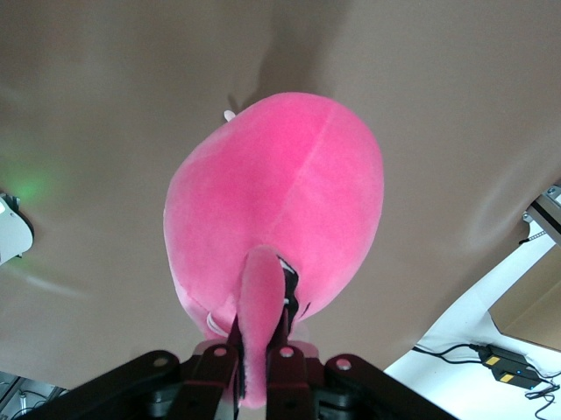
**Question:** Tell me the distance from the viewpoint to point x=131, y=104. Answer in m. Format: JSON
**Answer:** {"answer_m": 0.589}

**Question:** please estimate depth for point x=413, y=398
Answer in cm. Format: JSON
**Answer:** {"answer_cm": 9.5}

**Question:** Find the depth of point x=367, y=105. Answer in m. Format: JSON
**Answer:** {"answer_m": 0.547}

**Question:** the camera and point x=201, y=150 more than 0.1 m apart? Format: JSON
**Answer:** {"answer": true}

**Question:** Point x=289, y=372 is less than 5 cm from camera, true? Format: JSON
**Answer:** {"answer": false}

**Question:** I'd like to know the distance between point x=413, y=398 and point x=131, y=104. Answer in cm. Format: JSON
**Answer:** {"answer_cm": 62.8}

